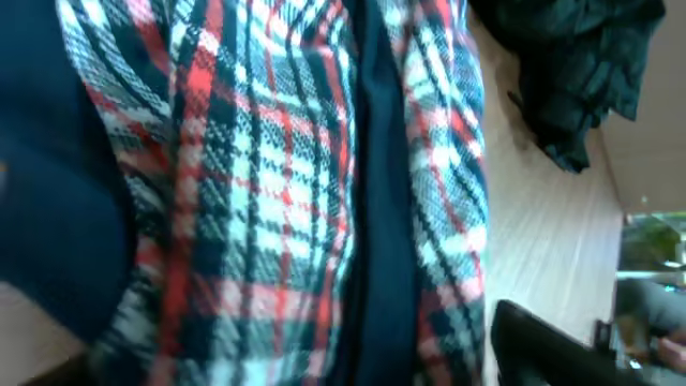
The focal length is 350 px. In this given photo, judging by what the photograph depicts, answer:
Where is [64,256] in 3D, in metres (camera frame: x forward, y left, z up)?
(0.105, 0.085, -0.019)

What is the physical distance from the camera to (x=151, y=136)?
0.382 feet

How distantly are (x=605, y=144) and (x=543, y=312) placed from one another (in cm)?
52.0

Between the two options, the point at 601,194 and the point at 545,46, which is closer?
the point at 545,46

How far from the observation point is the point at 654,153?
0.663 meters

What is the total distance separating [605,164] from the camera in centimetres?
68.4

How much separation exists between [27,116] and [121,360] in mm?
86

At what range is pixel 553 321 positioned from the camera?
38.3cm

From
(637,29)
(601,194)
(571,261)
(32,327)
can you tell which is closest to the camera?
(32,327)

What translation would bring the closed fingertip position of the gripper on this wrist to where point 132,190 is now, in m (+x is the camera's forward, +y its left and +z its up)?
(0.018, 0.069, 0.035)

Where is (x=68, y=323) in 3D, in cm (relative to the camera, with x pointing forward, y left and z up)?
(10.5, 8.4, -4.0)

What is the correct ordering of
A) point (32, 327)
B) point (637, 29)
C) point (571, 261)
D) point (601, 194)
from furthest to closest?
point (601, 194), point (571, 261), point (637, 29), point (32, 327)

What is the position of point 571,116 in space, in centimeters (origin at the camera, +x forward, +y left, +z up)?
(36.1, -23.9, 8.1)

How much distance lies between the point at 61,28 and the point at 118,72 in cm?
2.0

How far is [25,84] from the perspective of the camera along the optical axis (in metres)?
0.105

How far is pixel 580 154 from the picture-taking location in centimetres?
45.2

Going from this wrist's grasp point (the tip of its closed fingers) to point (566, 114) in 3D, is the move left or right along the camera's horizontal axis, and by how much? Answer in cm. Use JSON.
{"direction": "right", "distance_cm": 23.5}

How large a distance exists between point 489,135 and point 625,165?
57.4cm

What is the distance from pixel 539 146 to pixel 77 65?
18.13 inches

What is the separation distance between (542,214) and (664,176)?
48.3cm

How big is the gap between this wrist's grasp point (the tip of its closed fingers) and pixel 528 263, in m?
0.328

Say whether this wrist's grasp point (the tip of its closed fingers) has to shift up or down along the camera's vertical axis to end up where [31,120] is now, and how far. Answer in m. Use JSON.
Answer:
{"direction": "up", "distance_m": 0.056}

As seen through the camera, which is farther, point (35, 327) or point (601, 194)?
point (601, 194)

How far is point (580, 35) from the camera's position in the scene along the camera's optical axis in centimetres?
34.3

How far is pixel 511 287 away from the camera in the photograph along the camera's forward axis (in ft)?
1.056

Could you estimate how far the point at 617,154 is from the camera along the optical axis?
701mm
